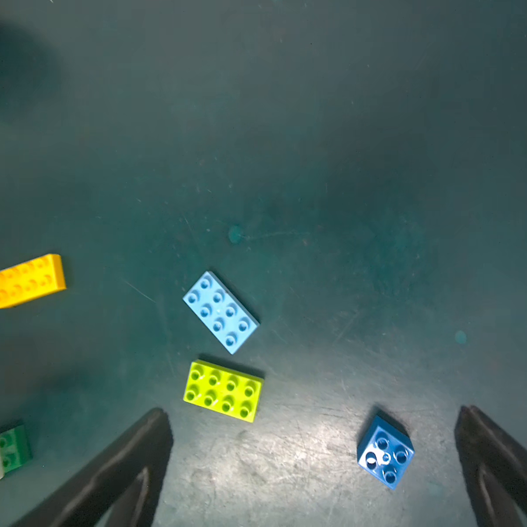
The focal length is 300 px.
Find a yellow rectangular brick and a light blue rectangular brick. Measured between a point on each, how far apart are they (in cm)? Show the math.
Yellow rectangular brick: at (27, 280), depth ≈ 29.1 cm
Light blue rectangular brick: at (221, 310), depth ≈ 26.4 cm
Difference in the image plane ≈ 20.0 cm
Depth difference = 29.1 - 26.4 = 2.7 cm
Total distance = √(difference in the image plane² + depth difference²) = √(20.0² + 2.7²) = 20.2 cm
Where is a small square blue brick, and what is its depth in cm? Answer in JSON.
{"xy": [384, 453], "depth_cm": 23.4}
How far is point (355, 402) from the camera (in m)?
0.26
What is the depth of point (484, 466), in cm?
8.1
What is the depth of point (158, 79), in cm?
31.0
